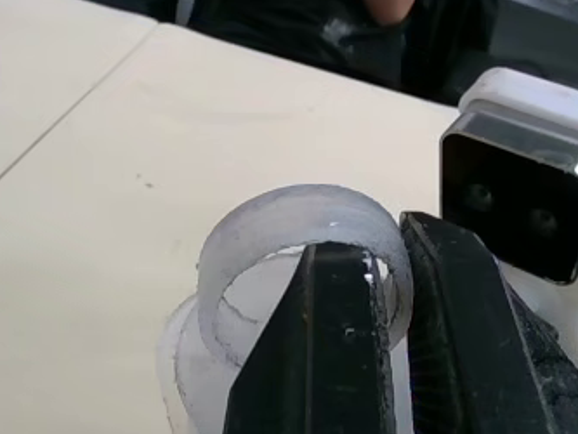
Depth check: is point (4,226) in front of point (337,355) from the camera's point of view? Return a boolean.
False

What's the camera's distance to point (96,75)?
57.2 cm.

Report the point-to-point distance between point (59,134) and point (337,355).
45.5 cm.

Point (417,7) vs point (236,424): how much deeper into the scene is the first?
105.2 cm.

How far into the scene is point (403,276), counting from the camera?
9.1 cm.

